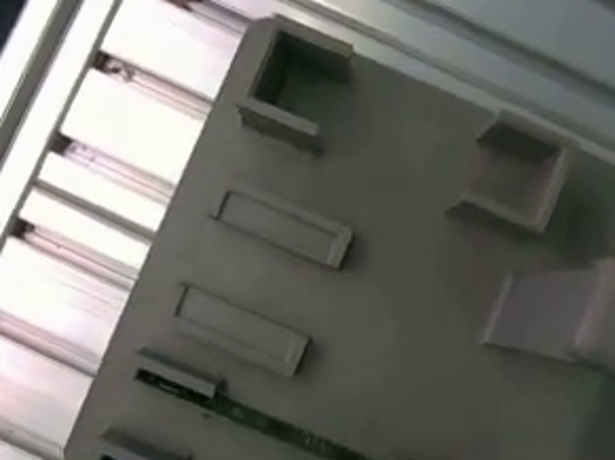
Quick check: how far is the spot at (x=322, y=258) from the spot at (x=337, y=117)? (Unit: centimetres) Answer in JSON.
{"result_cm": 6}
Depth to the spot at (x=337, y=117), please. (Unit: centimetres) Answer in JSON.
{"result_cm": 35}
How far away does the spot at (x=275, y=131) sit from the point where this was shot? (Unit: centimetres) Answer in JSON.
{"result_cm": 34}
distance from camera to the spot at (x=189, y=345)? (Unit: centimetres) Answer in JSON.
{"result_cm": 34}
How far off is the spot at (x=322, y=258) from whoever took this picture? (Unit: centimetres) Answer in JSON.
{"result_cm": 34}
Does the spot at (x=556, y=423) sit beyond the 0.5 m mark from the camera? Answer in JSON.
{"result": false}
